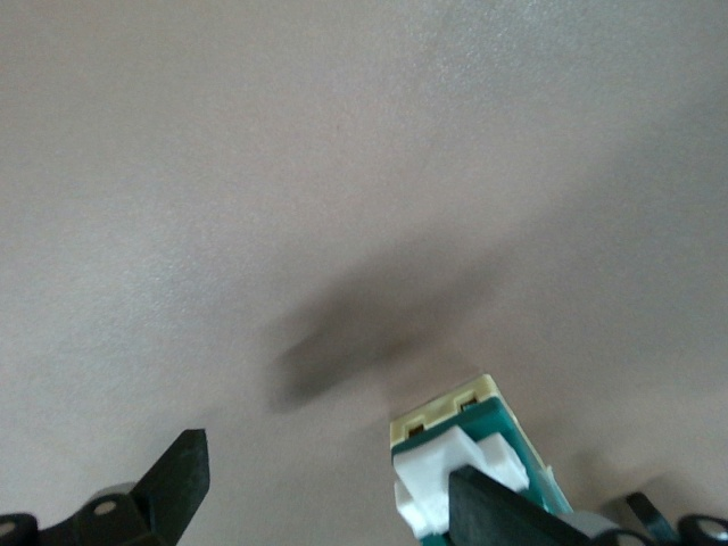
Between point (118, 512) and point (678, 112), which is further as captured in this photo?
point (678, 112)

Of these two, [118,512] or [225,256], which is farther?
[225,256]

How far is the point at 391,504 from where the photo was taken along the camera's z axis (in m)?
0.182

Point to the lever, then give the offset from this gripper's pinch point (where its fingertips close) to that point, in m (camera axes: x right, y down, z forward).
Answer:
(438,478), offset (0.033, 0.004, -0.026)

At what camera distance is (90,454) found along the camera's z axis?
0.188 metres

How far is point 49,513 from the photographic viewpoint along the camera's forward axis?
0.646 ft

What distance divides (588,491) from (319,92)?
18.4cm

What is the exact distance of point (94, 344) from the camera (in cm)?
17.5

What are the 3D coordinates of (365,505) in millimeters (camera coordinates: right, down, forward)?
(0, 97, 184)

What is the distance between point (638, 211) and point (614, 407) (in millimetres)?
74

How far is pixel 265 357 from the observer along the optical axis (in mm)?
171

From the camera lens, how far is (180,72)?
0.148 m

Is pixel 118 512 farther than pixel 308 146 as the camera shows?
No

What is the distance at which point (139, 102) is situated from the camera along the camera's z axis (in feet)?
0.497

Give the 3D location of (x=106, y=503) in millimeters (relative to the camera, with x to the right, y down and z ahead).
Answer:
(-62, 54, 103)

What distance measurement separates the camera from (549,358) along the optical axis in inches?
6.42

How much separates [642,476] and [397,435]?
99 millimetres
